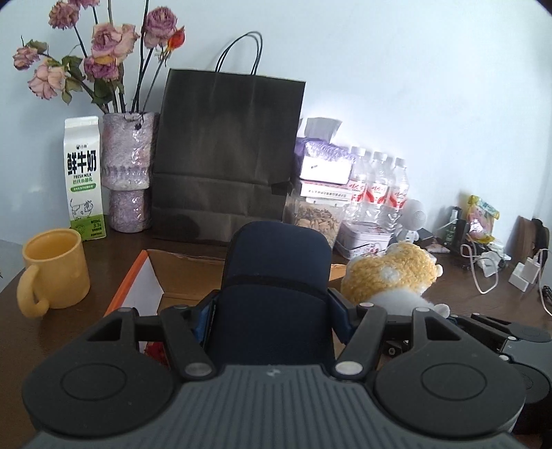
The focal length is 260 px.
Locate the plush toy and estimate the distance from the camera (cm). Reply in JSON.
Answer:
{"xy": [390, 276], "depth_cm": 19.3}

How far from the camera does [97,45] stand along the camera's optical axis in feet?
0.787

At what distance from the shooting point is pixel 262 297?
0.123 meters

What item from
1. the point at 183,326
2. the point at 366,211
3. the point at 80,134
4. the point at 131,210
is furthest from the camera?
the point at 366,211

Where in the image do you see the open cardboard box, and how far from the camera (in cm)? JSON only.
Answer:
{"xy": [138, 280], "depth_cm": 25.6}

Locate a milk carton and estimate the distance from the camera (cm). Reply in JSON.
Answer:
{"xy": [83, 180], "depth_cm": 36.3}

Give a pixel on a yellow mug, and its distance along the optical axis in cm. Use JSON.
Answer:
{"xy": [55, 273], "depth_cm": 22.5}

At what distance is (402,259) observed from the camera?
20.8cm

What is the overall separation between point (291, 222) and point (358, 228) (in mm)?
149

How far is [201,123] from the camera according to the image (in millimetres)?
420

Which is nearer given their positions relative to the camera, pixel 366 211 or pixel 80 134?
pixel 80 134

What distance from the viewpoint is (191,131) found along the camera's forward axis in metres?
0.422

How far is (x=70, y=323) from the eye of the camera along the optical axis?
0.230 m

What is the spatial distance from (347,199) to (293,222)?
0.380 ft

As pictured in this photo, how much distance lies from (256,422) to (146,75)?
595mm

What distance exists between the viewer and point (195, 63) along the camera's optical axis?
1.474 ft

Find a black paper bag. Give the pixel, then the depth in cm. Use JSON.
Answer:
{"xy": [224, 155], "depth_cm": 44.5}

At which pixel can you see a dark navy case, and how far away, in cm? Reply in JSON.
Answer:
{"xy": [274, 287], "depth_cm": 12.8}

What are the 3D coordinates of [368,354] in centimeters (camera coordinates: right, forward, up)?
(2.7, 6.5, -3.6)

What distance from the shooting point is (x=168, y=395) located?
0.046 metres

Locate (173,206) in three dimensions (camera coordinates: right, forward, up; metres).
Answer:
(-0.191, 0.463, 0.046)

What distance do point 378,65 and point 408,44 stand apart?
126 millimetres

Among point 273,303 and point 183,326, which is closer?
point 183,326
